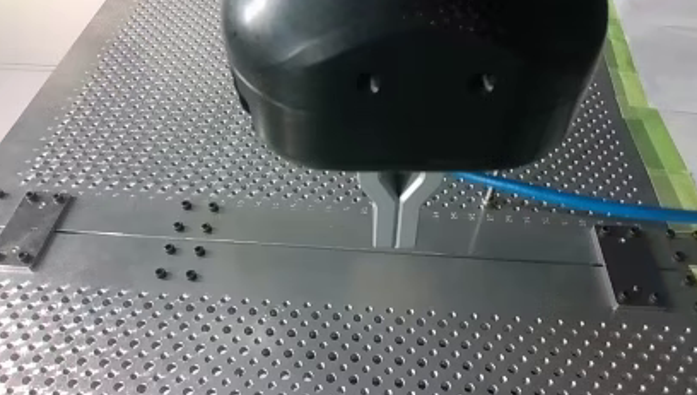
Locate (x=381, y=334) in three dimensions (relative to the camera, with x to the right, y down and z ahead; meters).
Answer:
(0.031, 0.127, 0.478)

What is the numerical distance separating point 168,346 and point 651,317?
0.454m

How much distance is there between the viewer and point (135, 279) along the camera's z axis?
0.517 meters

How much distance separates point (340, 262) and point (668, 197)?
38.7 centimetres

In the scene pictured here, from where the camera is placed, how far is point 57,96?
2.323 ft

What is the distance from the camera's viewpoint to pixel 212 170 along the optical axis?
619 mm

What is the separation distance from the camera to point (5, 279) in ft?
1.694

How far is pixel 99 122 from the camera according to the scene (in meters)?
0.674

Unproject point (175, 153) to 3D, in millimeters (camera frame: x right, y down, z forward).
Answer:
(-211, -54, 638)

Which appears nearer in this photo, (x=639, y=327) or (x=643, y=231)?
(x=639, y=327)

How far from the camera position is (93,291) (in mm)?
508

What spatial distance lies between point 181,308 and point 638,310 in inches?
17.24

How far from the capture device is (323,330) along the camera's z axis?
0.479 m

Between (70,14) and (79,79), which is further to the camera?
(70,14)

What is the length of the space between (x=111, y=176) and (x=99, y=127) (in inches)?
3.73

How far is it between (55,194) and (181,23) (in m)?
0.372

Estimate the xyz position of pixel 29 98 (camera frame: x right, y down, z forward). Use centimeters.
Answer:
(-44.3, -13.8, 73.5)

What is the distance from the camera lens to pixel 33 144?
25.38 inches

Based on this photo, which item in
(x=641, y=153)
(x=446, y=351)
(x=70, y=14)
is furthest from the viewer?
(x=70, y=14)

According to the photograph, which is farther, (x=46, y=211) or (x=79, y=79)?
(x=79, y=79)

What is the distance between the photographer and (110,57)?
770mm

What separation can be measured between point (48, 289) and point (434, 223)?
0.396 meters

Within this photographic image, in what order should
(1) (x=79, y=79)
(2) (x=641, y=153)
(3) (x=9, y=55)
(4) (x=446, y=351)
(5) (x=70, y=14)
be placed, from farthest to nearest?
(5) (x=70, y=14)
(3) (x=9, y=55)
(1) (x=79, y=79)
(2) (x=641, y=153)
(4) (x=446, y=351)
